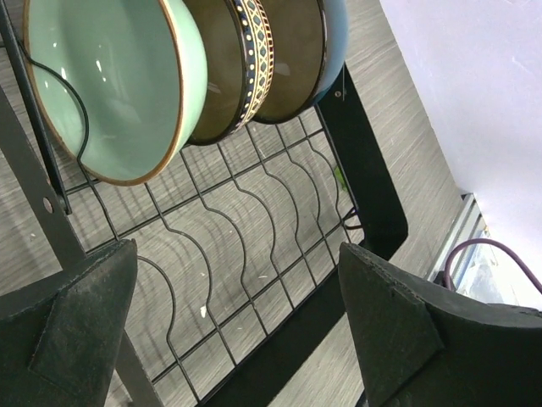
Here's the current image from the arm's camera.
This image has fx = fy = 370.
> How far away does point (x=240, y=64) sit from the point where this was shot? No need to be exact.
19 cm
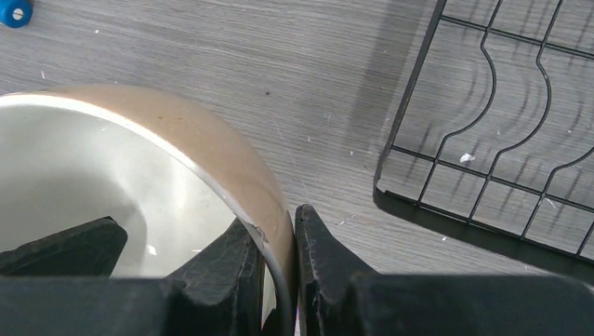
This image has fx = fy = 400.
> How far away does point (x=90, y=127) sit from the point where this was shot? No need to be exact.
14 cm
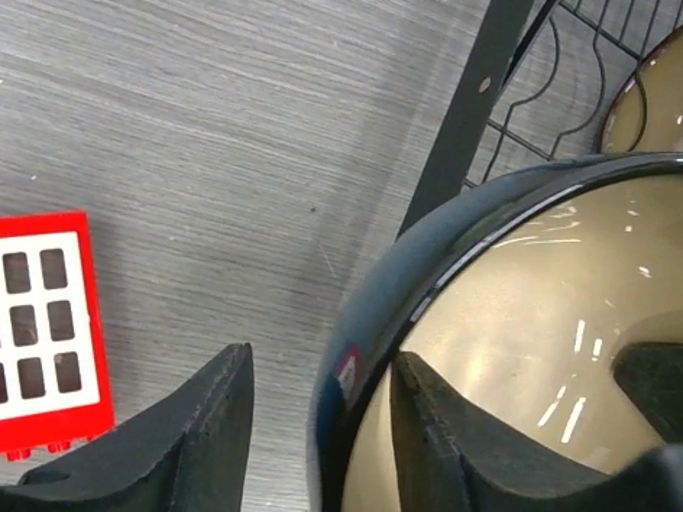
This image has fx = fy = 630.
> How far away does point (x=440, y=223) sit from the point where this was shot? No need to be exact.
12 cm
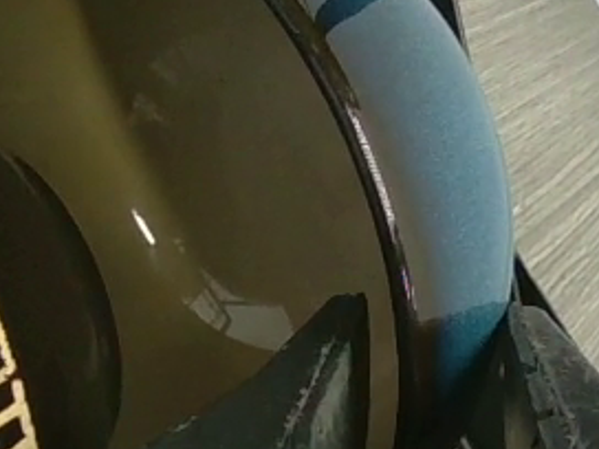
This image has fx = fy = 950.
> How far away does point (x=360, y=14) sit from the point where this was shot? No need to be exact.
12 cm
